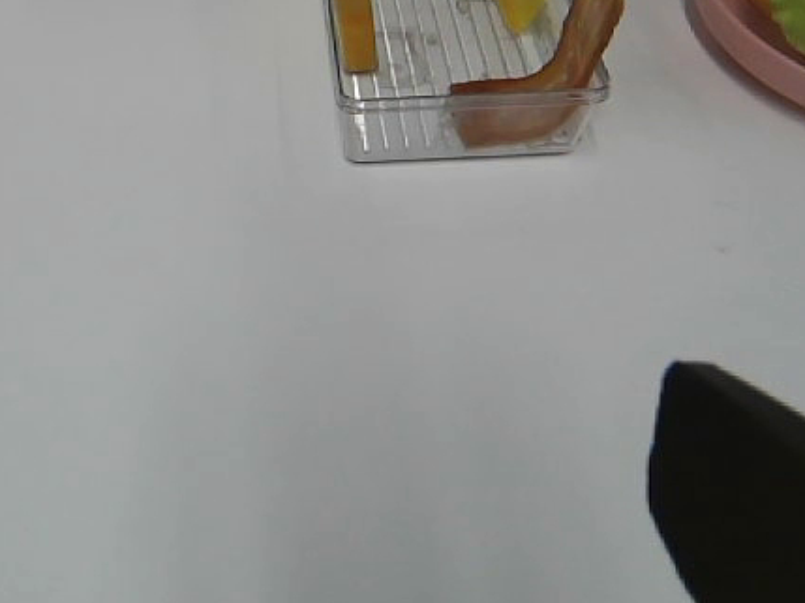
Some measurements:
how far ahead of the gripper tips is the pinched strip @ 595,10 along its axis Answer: approx. 35.9 centimetres
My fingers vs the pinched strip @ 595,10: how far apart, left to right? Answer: right 15.9 centimetres
